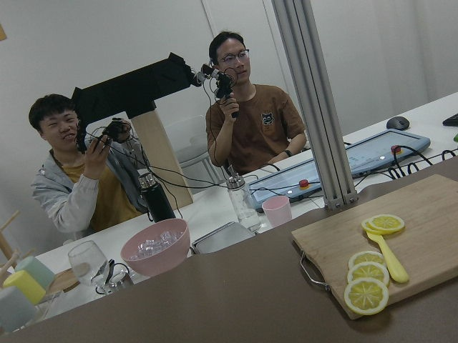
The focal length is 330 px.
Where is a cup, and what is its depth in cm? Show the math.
Pixel: (277, 207)
Endpoints: (266, 216), (289, 204)
Size in pixels = √((289 − 266)² + (216 − 204)²) = 26 px
Physical size ≈ 6.9 cm
Depth = focal length × physical size ÷ size in pixels = 330 × 6.9 ÷ 26 = 87.6 cm
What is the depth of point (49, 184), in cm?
149.5
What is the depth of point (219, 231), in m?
0.950
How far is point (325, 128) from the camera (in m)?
0.664
